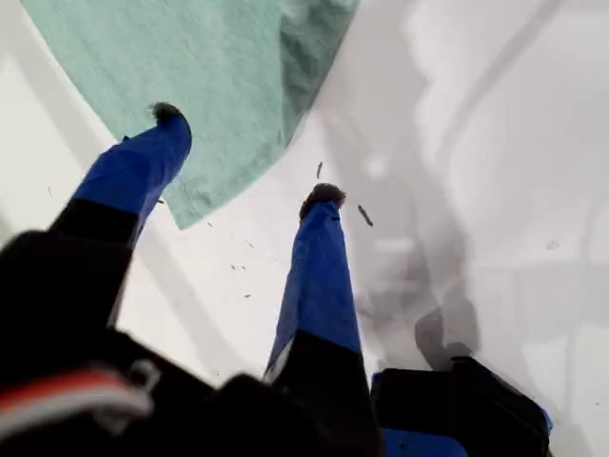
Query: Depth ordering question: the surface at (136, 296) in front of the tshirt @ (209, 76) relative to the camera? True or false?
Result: false
